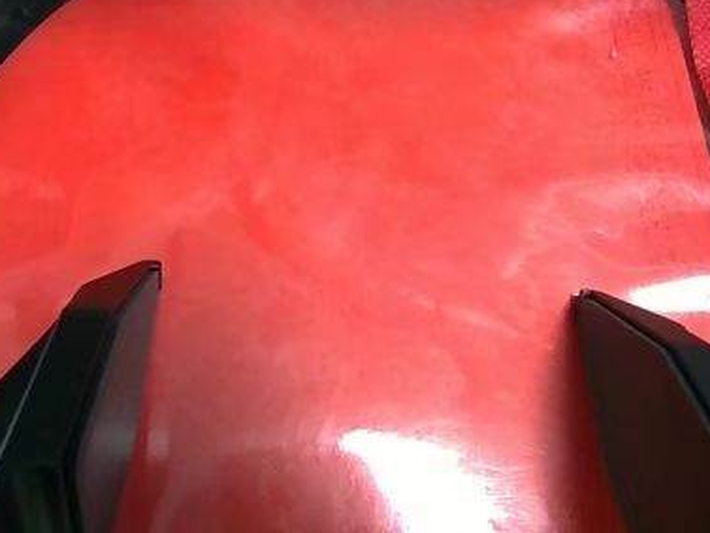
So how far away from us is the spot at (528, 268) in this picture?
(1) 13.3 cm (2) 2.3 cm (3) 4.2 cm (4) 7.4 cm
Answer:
(1) 13.3 cm
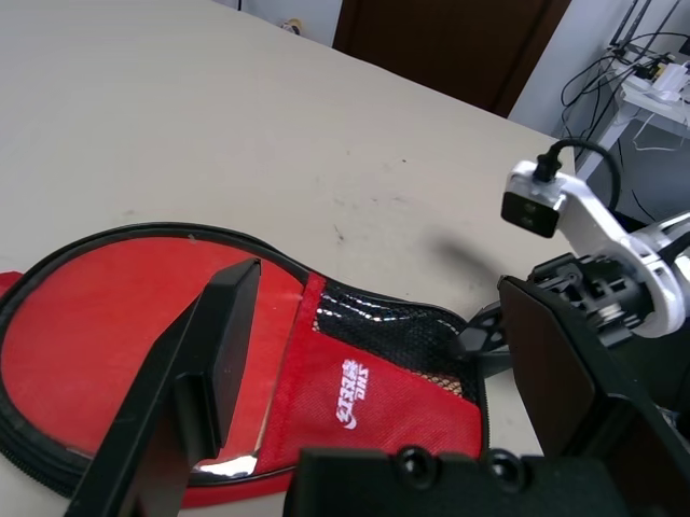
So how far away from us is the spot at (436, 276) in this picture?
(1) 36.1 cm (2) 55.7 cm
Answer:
(1) 36.1 cm
